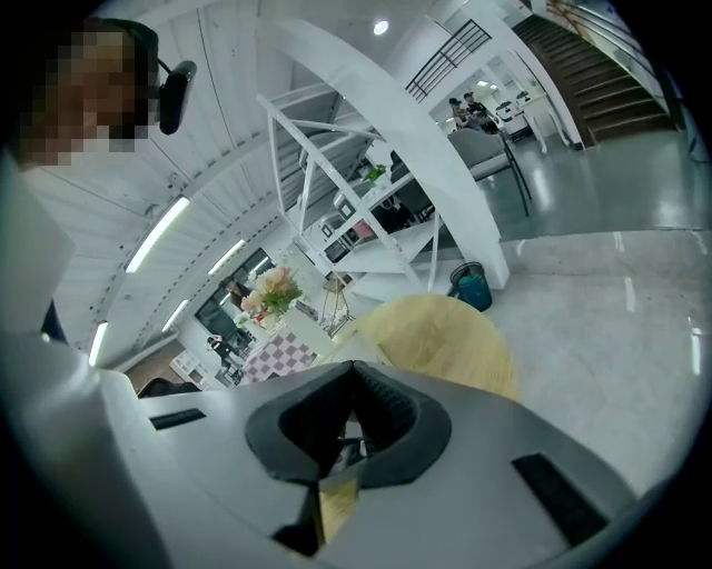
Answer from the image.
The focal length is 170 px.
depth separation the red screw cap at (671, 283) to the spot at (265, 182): Red screw cap not visible.
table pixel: (445, 332)
